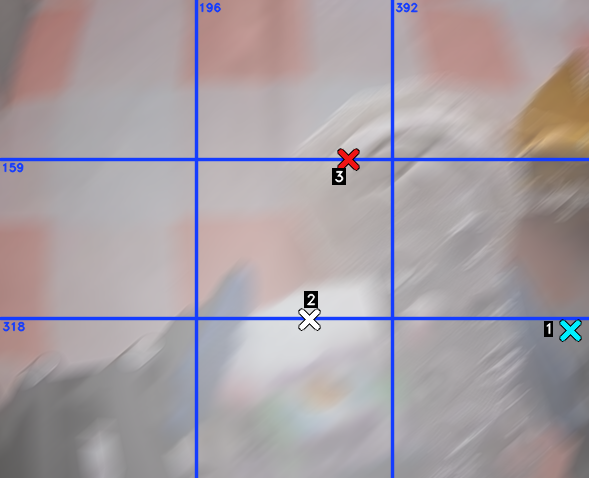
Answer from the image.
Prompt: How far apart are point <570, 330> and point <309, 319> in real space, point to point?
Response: 2.6 in

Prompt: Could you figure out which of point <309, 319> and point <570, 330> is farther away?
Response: Point <309, 319>

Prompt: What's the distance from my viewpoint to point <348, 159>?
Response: 4.6 in

